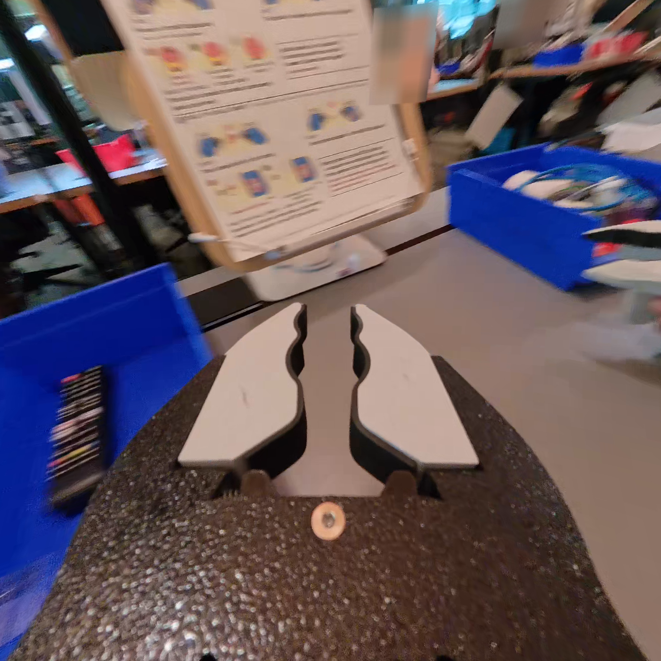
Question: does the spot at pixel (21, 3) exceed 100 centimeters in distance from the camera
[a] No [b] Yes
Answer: [b]

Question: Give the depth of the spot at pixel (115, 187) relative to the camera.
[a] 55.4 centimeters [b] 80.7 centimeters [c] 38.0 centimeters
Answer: [a]

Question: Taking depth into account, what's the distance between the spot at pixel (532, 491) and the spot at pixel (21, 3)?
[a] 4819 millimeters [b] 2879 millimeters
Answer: [a]

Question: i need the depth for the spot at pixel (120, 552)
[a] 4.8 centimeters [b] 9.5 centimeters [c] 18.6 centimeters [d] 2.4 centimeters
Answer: [a]

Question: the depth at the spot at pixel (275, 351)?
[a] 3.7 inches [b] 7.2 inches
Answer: [a]

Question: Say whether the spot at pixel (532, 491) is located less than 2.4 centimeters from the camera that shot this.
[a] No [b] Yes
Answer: [a]

